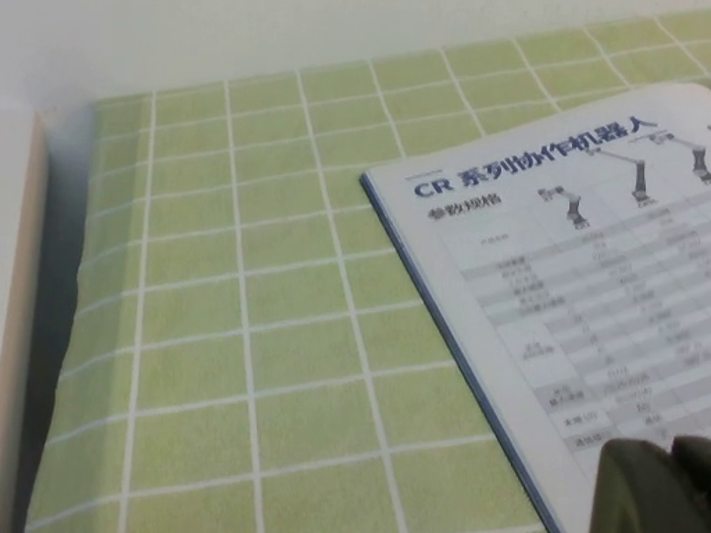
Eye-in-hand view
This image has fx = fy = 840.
**Question:** Distance from the surface at x=556, y=458 to the surface at x=138, y=228 in m?
**Answer:** 0.260 metres

**Question:** Distance from the surface at x=660, y=217 to the surface at x=563, y=251 in m?
**Answer:** 0.056 metres

**Question:** Distance from the surface at x=440, y=122 to the surface at x=272, y=251 in m?
**Answer:** 0.159 metres

**Question:** How far is the surface at x=660, y=217 from me, looking through this camera in m?
**Answer:** 0.428 metres

**Question:** Tell me which of the surface at x=140, y=60 and the surface at x=563, y=251 sits nearer to the lens.
**Answer:** the surface at x=563, y=251

**Question:** Between the surface at x=556, y=458 and the surface at x=272, y=251, how much farther out is the latter in m?
**Answer:** 0.120 metres

